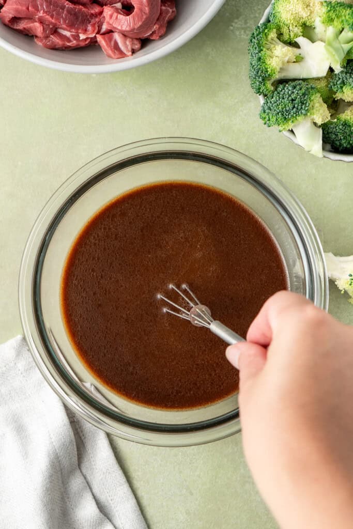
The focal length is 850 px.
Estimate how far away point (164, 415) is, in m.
0.615
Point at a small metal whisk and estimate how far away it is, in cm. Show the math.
Pixel: (199, 314)
Edge pixels: (157, 294), (243, 341)
Span in pixels = sqrt((243 - 157)**2 + (341 - 294)**2) = 98 px
Physical span ~ 6.7 cm
Depth = focal length * physical span / span in pixels = 850 * 6.7 / 98 = 58.1 cm
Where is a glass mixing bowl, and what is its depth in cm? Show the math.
Pixel: (78, 214)
Edge pixels: (63, 400), (235, 151)
Span in pixels = sqrt((235 - 63)**2 + (400 - 151)**2) = 303 px
Physical span ~ 21.9 cm
Depth = focal length * physical span / span in pixels = 850 * 21.9 / 303 = 61.4 cm
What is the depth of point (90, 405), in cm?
60.7
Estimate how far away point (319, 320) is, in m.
0.441
